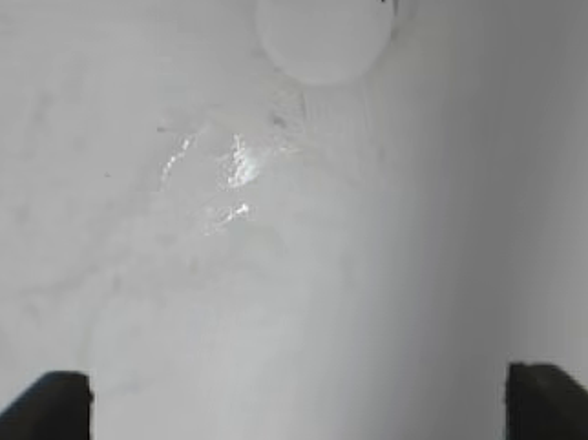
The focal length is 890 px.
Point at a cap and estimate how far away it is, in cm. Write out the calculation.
Position in the image: (329, 10)
Edges: (254, 6), (399, 6)
Size in the image = 399 - 254 = 145 px
Physical size: about 4.1 cm
Depth = focal length * physical size / size in the image = 890 * 4.1 / 145 = 25.2 cm
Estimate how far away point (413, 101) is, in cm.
26.2
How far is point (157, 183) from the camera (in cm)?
27.4
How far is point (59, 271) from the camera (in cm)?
28.5
